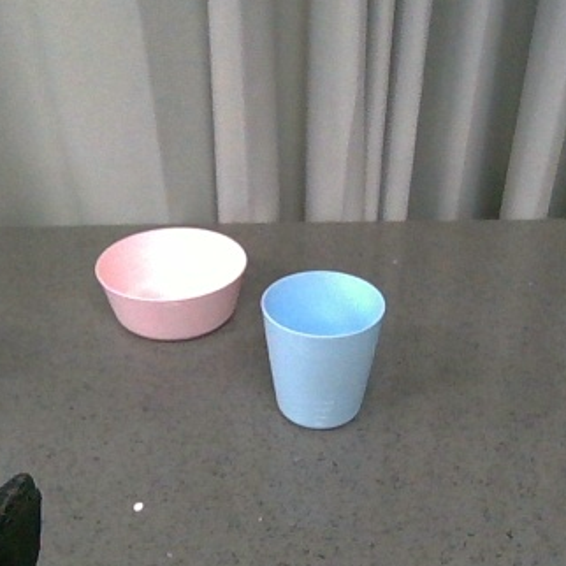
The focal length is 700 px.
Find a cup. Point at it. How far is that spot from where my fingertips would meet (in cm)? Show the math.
Where the fingertips would meet: pixel (324, 490), depth ≈ 10.0 cm
Cup: pixel (322, 315), depth ≈ 47.4 cm
Ahead = object depth - fingertip depth = 47.4 - 10.0 = 37.4 cm
Right of the fingertips ≈ 2.8 cm
Down from the fingertips ≈ -3.5 cm
Straight-line distance = sqrt(ahead^2 + right^2 + down^2) = sqrt(37.4^2 + 2.8^2 + (-3.5)^2) = 37.7 cm
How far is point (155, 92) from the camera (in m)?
0.654
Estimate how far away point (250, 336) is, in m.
0.552
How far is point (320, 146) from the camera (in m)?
0.685
